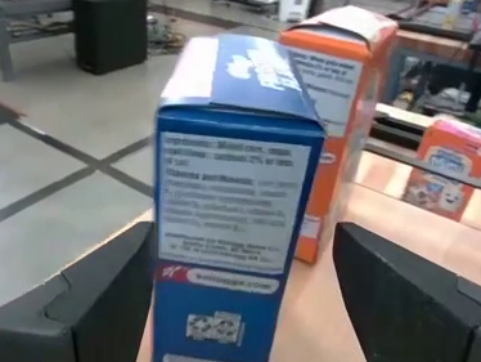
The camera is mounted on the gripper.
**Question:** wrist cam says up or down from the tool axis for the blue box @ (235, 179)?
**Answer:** up

